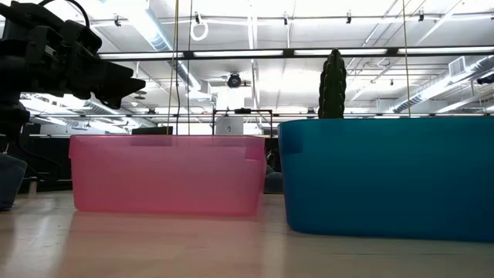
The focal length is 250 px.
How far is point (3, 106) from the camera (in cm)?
39.6
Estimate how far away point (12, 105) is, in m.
0.411
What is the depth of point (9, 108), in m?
0.406
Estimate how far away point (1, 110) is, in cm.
39.5
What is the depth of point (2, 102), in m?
0.395
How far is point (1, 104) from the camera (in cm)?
39.4
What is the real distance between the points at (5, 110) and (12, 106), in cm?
1.2
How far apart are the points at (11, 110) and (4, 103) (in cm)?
1.5
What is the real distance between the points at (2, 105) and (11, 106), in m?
0.013
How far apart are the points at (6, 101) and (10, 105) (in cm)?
0.7
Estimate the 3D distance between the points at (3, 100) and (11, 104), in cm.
1.2
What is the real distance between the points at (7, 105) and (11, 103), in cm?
0.9
